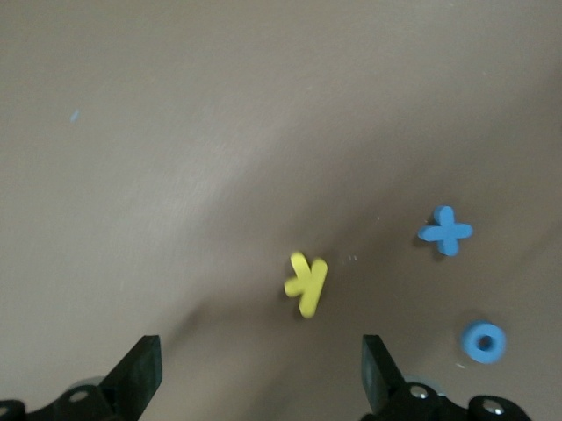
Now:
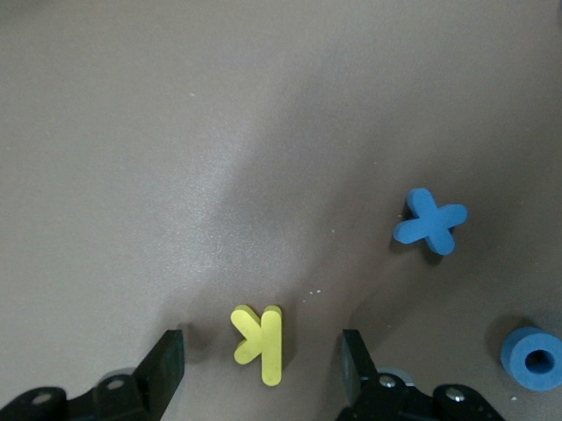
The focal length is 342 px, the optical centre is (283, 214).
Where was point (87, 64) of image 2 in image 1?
[235, 38]
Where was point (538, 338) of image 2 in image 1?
[488, 327]
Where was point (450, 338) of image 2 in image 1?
[433, 315]
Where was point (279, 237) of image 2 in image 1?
[340, 211]
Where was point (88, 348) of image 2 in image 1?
[168, 255]
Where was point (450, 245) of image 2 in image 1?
[453, 250]
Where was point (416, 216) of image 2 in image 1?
[438, 224]
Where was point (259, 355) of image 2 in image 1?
[302, 294]
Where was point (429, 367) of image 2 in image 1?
[413, 331]
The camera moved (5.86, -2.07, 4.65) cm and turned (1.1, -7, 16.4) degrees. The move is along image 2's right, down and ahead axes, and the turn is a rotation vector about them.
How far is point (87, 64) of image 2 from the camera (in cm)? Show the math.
In image 1: (235, 38)
Lens distortion: small
Without the rotation = (235, 38) rotated by (-1.1, 7, -16.4) degrees = (231, 63)
Disparity in x = 231 − 87 = 144 px
Pixels from centre = 231 − 283 = -52 px
Depth = (focal length × move right − pixels from centre × move ahead) / disparity = (342 × 5.86 − (-52) × 4.65) / 144 = (2004.12 − (-241.8)) / 144 = 2245.92 / 144 = 15.6 cm
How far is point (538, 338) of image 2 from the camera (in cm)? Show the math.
In image 1: (488, 327)
Lens distortion: small
Without the rotation = (488, 327) rotated by (-1.1, 7, -16.4) degrees = (578, 270)
Disparity in y = 270 − 338 = -68 px
Pixels from centre = 270 − 214 = 56 px
Depth = (focal length × move down − pixels from centre × move ahead) / disparity = (342 × (-2.07) − 56 × 4.65) / (-68) = (-707.94 − 260.4) / (-68) = -968.34 / (-68) = 14.2 cm
